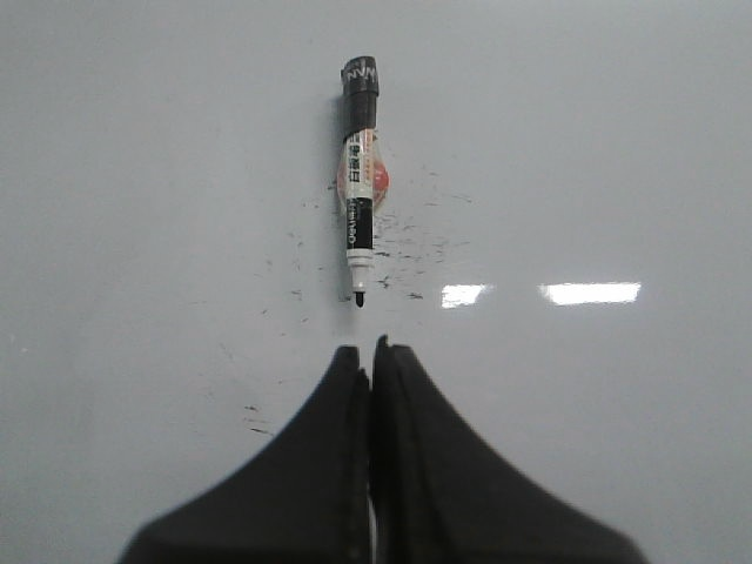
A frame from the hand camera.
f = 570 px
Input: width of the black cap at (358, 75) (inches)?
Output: About 0.7 inches.
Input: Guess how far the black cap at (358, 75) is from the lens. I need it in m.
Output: About 0.316 metres.
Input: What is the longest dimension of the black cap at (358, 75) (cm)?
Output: About 3.9 centimetres.
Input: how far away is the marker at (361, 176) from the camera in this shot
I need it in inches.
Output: About 12.3 inches.
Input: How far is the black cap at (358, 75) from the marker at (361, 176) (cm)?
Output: About 5.6 centimetres.
